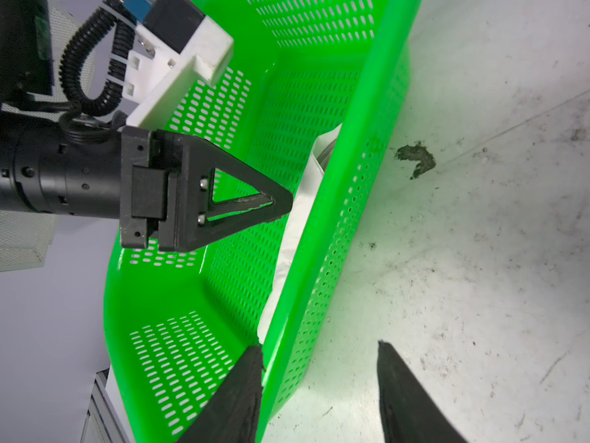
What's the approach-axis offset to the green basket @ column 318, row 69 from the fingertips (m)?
0.25 m.
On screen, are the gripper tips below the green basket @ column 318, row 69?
Yes.
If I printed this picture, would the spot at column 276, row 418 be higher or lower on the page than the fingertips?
Lower.
